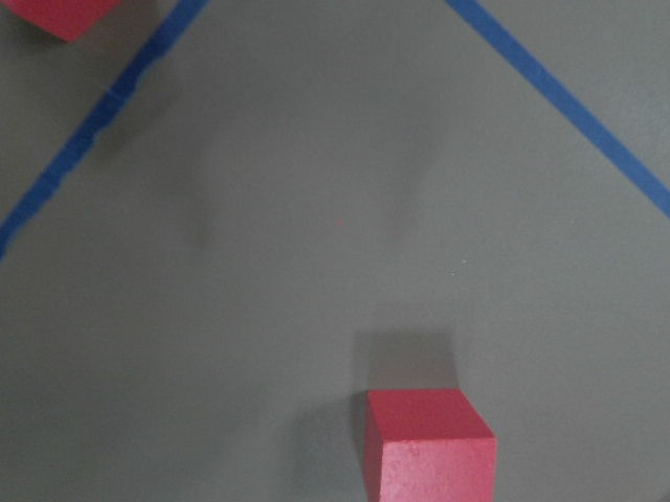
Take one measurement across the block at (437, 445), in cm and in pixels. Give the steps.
Actual size ~ 6.2 cm
Endpoints: (364, 445), (495, 445)
Size in pixels = 495 - 364 = 131 px
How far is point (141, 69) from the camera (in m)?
0.219
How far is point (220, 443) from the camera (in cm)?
24.9
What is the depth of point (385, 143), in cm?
23.2
